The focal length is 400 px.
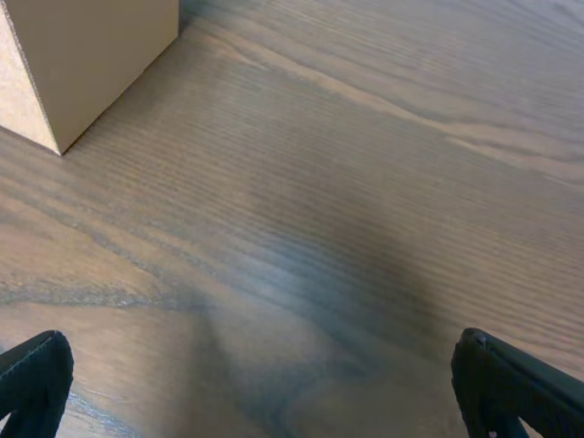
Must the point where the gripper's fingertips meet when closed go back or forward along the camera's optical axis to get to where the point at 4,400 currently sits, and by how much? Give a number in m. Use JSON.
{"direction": "back", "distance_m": 0.024}

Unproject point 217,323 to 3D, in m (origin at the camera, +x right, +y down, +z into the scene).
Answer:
(-0.037, 0.051, 0.190)

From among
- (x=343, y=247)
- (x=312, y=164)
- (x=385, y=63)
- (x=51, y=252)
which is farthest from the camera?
(x=385, y=63)

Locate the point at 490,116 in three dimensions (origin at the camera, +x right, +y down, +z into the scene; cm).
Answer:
(15.7, -8.2, 32.6)

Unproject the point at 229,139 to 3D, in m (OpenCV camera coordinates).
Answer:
(-0.040, -0.051, 0.250)

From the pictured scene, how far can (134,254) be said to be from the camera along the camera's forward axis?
196 millimetres

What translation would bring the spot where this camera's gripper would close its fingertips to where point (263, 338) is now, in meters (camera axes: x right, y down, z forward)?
(-0.006, 0.024, 0.097)

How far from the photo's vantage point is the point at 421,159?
281 mm

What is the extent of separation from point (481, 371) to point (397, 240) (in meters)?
0.160

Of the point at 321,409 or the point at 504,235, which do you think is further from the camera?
the point at 504,235

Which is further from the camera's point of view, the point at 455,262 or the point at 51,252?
the point at 455,262

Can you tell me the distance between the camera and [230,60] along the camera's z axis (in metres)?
0.288

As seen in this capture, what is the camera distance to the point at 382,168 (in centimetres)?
26.8

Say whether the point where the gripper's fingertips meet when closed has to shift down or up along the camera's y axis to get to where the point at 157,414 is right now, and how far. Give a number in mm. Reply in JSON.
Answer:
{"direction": "down", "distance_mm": 49}

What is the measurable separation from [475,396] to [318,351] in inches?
4.54

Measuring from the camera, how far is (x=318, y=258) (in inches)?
8.72

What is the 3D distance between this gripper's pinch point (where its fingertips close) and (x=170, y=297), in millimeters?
109

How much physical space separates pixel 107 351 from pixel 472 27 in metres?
0.417

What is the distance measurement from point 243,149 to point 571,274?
220 millimetres

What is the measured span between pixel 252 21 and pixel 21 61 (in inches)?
7.96

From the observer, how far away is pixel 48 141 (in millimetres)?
205

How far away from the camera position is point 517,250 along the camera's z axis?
0.854ft

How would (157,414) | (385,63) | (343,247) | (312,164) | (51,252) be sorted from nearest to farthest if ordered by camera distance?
1. (157,414)
2. (51,252)
3. (343,247)
4. (312,164)
5. (385,63)

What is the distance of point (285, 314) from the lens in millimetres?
201

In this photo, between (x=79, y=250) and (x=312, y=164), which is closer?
(x=79, y=250)

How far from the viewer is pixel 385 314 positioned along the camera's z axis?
8.46 inches

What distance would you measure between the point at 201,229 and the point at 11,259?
0.306 ft
